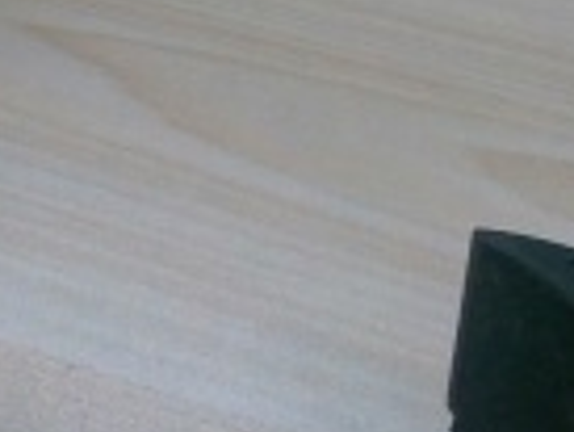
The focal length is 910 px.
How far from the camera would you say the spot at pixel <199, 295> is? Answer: Looks like 12.2 cm.
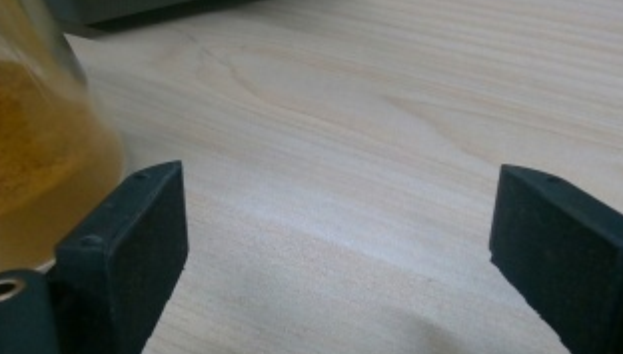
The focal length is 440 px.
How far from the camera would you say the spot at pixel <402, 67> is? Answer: Looks like 16.1 cm.
